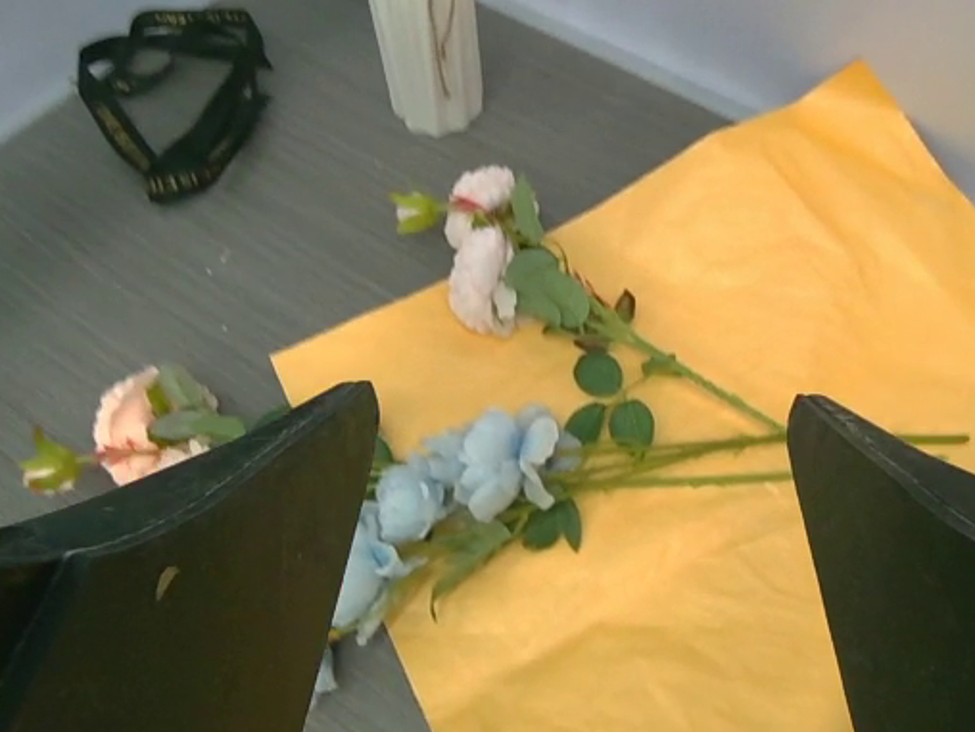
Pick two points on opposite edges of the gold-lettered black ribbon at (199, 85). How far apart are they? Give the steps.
Physical size ~ 15.6 cm
Endpoints: (108, 139), (262, 49)
Size in the image = sqrt((262 - 108)**2 + (139 - 49)**2) = 178 px
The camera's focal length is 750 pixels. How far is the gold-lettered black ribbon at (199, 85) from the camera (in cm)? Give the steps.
Distance from the camera = focal length * physical size / size in the image = 750 * 15.6 / 178 = 65.7 cm
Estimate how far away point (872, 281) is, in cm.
59.1
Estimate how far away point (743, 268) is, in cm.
59.4
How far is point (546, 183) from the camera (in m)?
0.643
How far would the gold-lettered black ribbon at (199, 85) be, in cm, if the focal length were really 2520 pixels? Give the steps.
Distance from the camera = focal length * physical size / size in the image = 2520 * 15.6 / 178 = 220.9 cm
